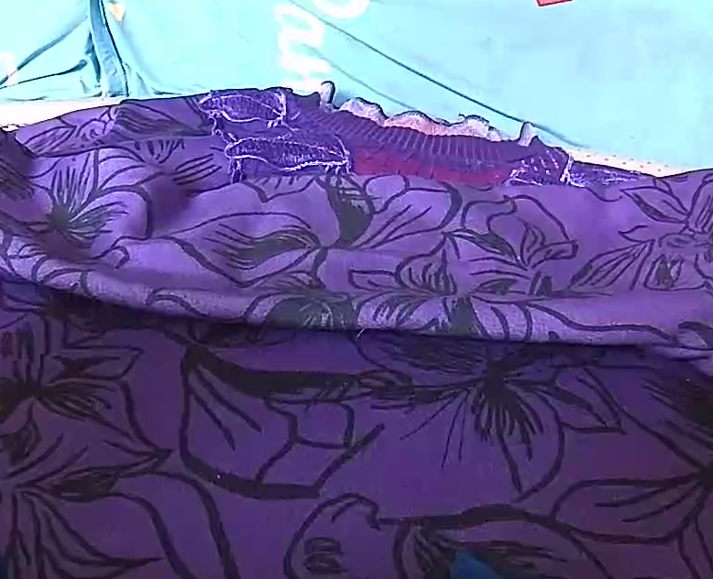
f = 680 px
Prompt: I'd like the distance from the camera to the turquoise printed sheet located at (407, 27). Measure in centimetres. Digits only.
Response: 46

Prompt: From this vantage point, how far off is the point at (338, 26), in centimetres? Digits only.
Response: 47

Prompt: Does the point at (568, 192) appear closer to the camera than the point at (533, 308) in this picture? (Y/N)
Response: N

Prompt: How far does the camera sit from the point at (653, 318), in centimetres? Digits only.
Response: 21

Prompt: Give an estimate of the distance between the turquoise printed sheet located at (407, 27) and the point at (334, 205). Measure in centimetres. Digits only.
Response: 22

Prompt: camera to the point at (384, 355) distance pls
Measure in centimetres. Digits only.
Response: 22

Prompt: Depth to the point at (508, 114), please. Measure in centimetres. Digits only.
Response: 46

